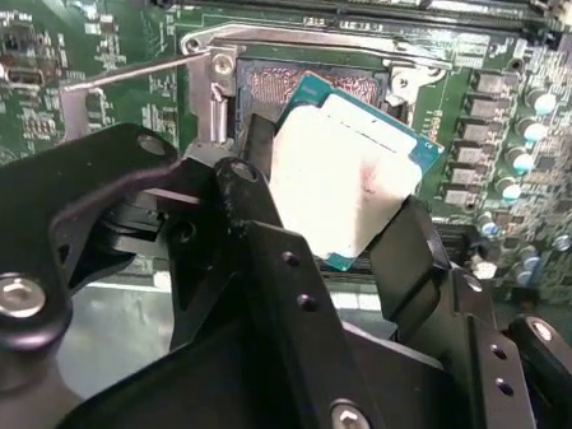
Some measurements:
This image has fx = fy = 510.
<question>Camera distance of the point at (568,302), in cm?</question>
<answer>About 26.4 cm.</answer>
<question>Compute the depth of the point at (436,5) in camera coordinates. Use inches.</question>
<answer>About 7.2 in.</answer>
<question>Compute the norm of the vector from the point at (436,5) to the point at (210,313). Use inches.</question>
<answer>About 5.8 in.</answer>
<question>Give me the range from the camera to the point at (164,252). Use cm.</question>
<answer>About 11.1 cm.</answer>
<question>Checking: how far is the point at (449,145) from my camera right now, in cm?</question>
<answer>About 21.6 cm.</answer>
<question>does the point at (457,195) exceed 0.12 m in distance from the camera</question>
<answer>Yes.</answer>
